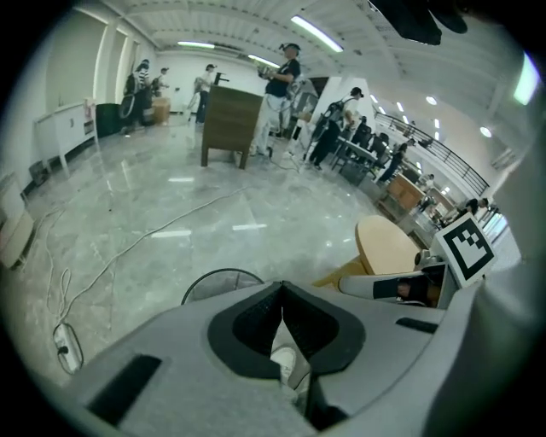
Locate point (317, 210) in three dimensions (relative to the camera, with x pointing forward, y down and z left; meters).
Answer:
(1.228, -0.085, -0.391)

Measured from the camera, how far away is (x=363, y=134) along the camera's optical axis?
8.716 ft

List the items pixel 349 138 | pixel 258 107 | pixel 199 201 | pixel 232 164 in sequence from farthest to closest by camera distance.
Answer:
pixel 349 138
pixel 232 164
pixel 258 107
pixel 199 201

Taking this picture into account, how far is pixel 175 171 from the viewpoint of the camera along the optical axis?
3.068 ft

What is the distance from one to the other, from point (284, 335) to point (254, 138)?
1.990 m

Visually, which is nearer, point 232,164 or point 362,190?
point 232,164

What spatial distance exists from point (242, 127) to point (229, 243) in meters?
1.016

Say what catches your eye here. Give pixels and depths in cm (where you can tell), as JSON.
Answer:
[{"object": "round black-rimmed bin", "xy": [214, 286], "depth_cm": 48.9}, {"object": "white shoe", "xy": [286, 362]}, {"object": "brown cabinet", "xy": [231, 124], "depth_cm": 94.5}]

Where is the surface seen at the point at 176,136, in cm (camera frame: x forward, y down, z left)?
(154.4, -132.6, 161.7)

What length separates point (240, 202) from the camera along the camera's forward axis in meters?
0.927

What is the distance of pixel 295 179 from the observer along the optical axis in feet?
5.186

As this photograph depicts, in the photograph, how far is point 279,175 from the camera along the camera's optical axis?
1510 mm

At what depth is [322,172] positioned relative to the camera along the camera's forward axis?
7.494 feet

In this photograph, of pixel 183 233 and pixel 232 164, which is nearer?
pixel 183 233

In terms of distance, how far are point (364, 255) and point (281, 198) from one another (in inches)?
37.35

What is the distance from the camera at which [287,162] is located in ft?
6.523

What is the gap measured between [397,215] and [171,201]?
3179 mm

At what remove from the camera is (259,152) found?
187.1cm
